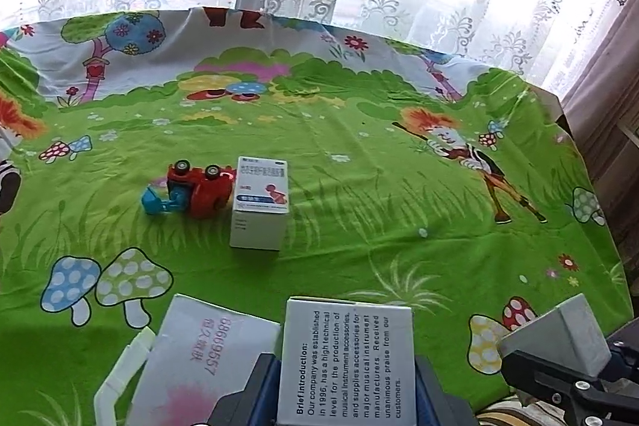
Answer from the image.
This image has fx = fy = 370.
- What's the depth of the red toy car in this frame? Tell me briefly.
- Close to 27.2 cm.
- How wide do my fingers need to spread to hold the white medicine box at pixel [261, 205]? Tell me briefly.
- 4.1 cm
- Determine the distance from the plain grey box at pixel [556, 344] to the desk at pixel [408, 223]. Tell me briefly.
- Somewhere around 22.1 cm.
